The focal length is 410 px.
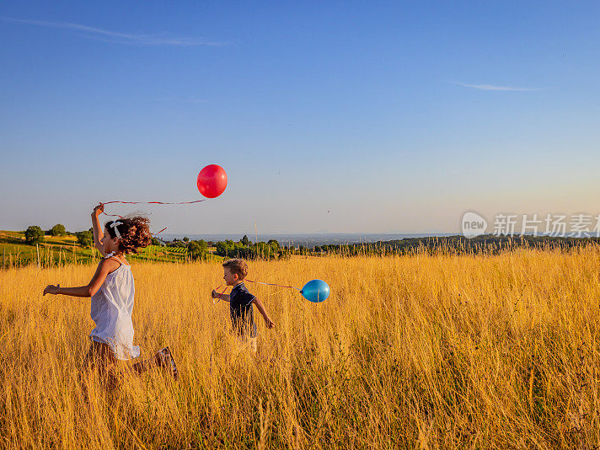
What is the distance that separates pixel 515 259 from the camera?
8888 mm

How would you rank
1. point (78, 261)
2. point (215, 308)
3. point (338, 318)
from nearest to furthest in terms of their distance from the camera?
point (338, 318) → point (215, 308) → point (78, 261)

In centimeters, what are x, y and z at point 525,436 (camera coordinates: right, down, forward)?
(143, 135, 257)

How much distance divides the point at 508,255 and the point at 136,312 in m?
8.17

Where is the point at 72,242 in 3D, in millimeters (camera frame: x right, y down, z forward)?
(-8213, 630, 15051)

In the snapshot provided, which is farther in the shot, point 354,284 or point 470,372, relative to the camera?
point 354,284

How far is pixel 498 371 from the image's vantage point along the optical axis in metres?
3.20

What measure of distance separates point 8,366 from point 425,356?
13.1ft

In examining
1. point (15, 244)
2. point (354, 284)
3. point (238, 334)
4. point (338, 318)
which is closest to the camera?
point (238, 334)

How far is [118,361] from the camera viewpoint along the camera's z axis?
138 inches

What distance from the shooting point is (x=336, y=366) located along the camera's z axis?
135 inches

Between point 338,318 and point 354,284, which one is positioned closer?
point 338,318

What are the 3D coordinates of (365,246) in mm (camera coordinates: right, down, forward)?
(1987, 658, 12392)

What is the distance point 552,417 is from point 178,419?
2586 millimetres

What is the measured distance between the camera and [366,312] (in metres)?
5.43

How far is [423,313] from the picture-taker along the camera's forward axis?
17.2 ft

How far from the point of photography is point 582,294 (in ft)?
18.0

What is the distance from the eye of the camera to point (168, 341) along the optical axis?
471 cm

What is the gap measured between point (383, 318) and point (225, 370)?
2525mm

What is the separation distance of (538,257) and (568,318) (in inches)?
221

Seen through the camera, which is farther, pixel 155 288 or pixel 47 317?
pixel 155 288

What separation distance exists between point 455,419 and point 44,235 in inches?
1028

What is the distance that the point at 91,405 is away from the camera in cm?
302
